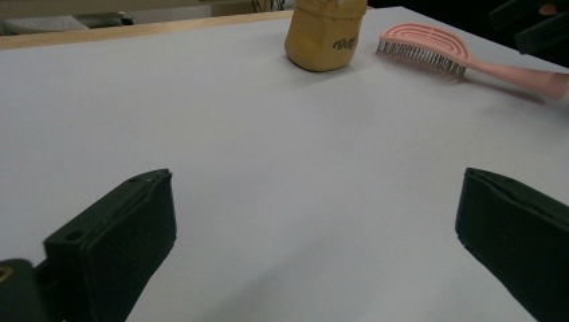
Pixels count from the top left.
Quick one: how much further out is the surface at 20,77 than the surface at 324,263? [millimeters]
96 millimetres
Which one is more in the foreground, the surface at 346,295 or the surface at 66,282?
the surface at 66,282
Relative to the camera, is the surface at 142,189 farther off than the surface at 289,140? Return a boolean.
false
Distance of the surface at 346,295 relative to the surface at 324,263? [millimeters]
20 millimetres
